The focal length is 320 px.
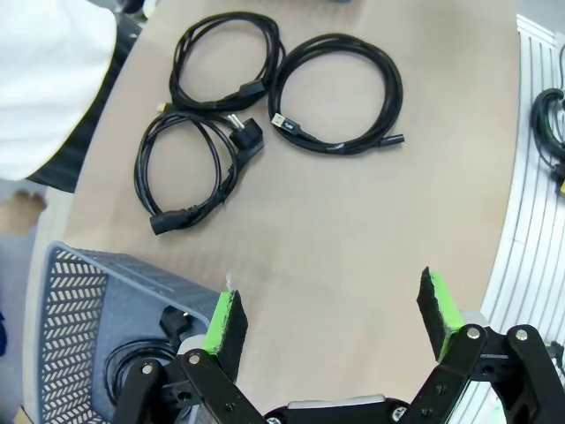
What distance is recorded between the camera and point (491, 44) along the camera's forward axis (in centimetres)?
35.6

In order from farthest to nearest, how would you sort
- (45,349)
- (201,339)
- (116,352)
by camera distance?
1. (116,352)
2. (45,349)
3. (201,339)

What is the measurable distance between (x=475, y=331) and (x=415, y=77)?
0.375m

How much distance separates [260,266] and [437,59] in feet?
1.190

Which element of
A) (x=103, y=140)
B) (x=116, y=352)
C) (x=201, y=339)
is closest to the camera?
(x=201, y=339)

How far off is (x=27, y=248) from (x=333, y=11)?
2.117 m

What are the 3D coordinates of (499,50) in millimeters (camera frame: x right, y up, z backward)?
(321, 247, -353)

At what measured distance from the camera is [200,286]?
0.383 metres

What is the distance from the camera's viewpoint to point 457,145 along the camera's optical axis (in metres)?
0.355

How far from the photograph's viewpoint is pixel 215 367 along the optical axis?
0.091 meters

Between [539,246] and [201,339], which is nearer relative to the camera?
[201,339]

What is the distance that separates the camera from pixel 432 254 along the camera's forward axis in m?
0.350

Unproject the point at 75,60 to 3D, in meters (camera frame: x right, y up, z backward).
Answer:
(-0.316, 0.237, -0.371)

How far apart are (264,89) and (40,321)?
0.396 meters

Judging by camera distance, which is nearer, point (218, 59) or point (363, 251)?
point (363, 251)

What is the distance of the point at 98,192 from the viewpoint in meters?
0.426

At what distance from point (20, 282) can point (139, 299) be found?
6.416 ft

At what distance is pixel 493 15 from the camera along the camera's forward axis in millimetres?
358

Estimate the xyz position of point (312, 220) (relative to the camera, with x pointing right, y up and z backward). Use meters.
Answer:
(0.033, -0.004, -0.375)

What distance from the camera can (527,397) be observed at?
0.064 m

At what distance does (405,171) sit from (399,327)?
0.607 feet

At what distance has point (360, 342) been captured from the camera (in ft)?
1.157
